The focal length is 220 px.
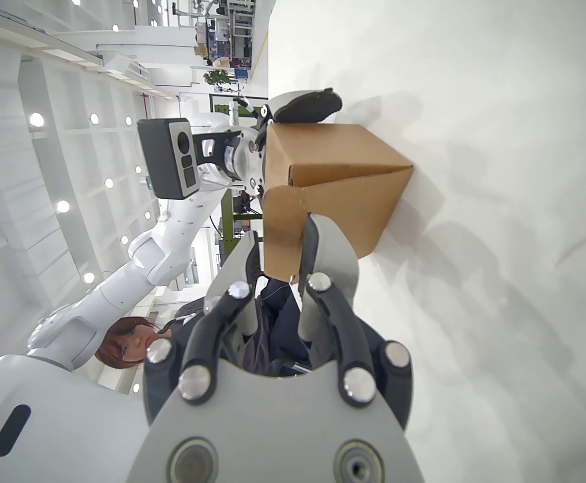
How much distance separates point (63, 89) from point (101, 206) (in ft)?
7.562

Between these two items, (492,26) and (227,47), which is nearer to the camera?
(492,26)

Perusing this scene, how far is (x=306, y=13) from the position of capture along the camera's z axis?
0.287 m

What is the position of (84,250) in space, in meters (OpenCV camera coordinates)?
(-4.169, 0.452, 4.196)

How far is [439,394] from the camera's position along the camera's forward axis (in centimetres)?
12.6

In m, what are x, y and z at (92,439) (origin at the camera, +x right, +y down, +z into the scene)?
(-0.282, 0.305, 0.265)

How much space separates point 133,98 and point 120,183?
2410 millimetres

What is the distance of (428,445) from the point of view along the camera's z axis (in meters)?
0.133

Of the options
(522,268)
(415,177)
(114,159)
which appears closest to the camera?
(522,268)

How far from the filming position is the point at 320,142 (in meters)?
0.149

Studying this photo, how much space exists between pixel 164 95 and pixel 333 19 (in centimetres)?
736.5

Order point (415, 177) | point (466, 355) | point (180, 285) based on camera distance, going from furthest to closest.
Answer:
point (180, 285), point (415, 177), point (466, 355)

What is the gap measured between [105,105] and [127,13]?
7.255 ft

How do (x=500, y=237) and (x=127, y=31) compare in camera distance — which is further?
(x=127, y=31)

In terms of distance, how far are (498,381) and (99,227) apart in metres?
6.042

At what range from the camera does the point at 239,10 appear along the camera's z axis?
378.1 centimetres

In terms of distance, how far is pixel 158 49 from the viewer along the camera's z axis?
13.964 ft

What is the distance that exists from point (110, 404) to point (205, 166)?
1.350ft

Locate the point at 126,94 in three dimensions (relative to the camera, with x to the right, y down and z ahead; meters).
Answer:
(-4.146, -3.419, 5.234)

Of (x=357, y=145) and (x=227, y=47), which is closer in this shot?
(x=357, y=145)

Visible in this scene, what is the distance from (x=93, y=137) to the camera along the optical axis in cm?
433.7

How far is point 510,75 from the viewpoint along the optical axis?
0.265 feet

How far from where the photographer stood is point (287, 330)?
73.4 centimetres
